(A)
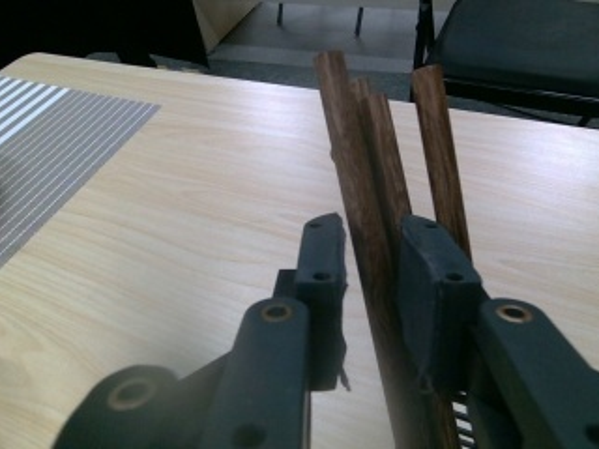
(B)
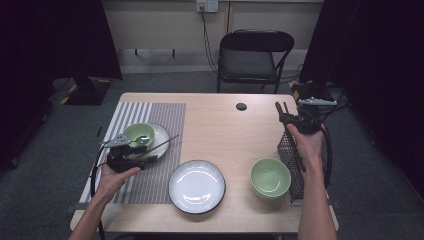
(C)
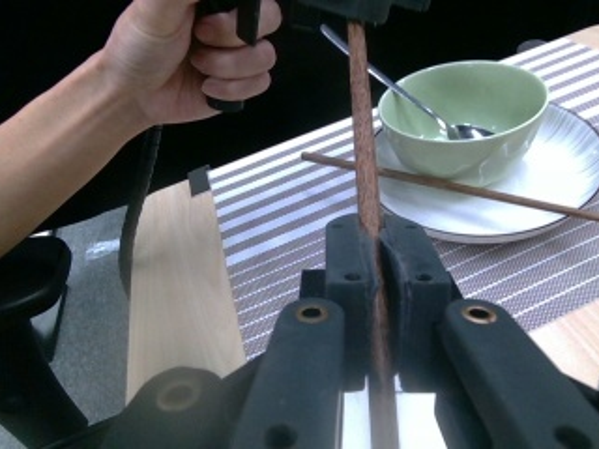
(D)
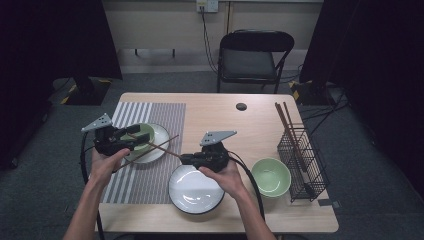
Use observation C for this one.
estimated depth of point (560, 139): 12.3 in.
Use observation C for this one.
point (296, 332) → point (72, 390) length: 50.6 in.
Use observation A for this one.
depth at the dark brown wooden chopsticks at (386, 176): 3.8 in.
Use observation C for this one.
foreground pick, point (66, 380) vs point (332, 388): Point (332, 388).
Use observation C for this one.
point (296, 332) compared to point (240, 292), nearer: Point (296, 332).
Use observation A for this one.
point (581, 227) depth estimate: 11.3 in.
